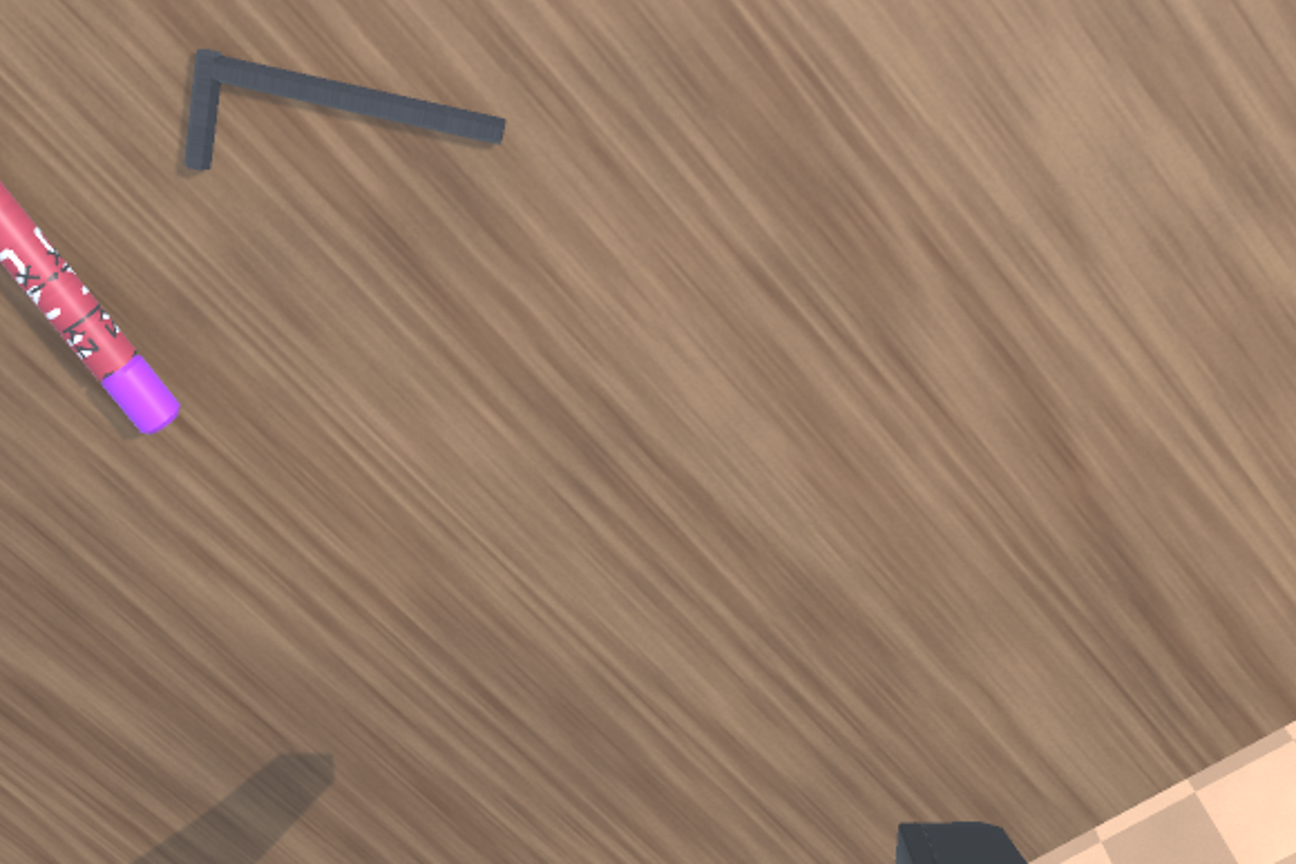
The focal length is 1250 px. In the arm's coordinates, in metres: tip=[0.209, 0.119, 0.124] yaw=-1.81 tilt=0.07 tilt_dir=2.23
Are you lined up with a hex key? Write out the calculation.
Hex key: at (318, 94)
Spot straight below the gripper: (494, 380)
Error right in the image ≈ -0.024 m
Error up in the image ≈ 0.051 m
Image right, in the arm's axes = (cos(yaw), sin(yaw)) = (cos(-1.81), sin(-1.81)) = (-0.237, -0.972)
Image up, in the arm's axes = (-sin(yaw), cos(yaw)) = (0.972, -0.237)
Move = error right × image right + error up × image up = -0.024 × (-0.237, -0.972) + 0.051 × (0.972, -0.237) = (0.055, 0.011) m
Target = tip + move = (0.209, 0.119) + (0.055, 0.011) = (0.264, 0.130) m
Distance to move = √(0.055² + 0.011²) = 0.056 m
Lined up (within 0.02 m)? 0.056 ≥ 0.02, so no
